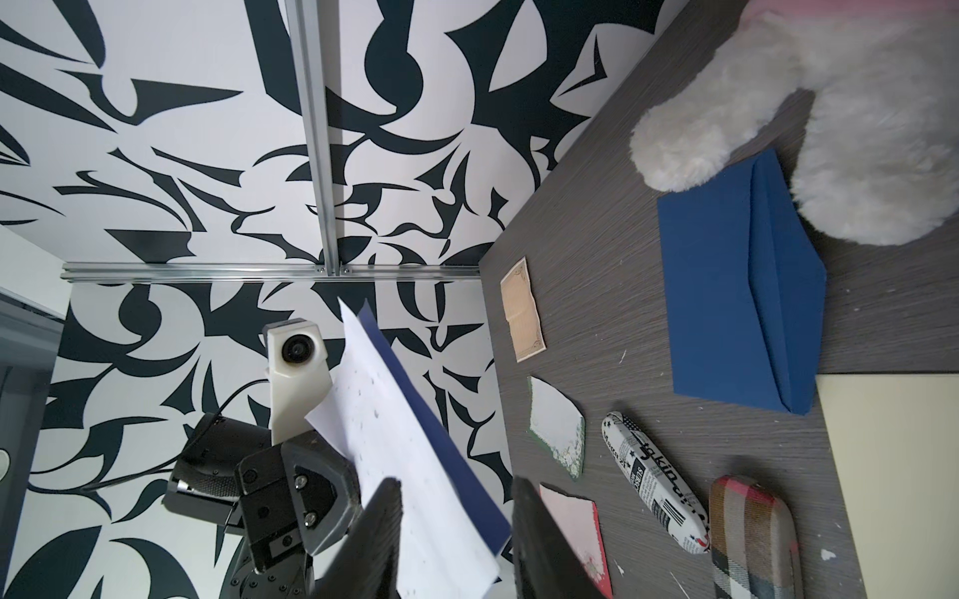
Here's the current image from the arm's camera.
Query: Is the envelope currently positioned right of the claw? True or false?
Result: true
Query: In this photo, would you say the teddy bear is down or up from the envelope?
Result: up
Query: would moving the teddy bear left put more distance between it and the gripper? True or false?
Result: false
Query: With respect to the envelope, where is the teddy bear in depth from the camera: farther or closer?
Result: closer
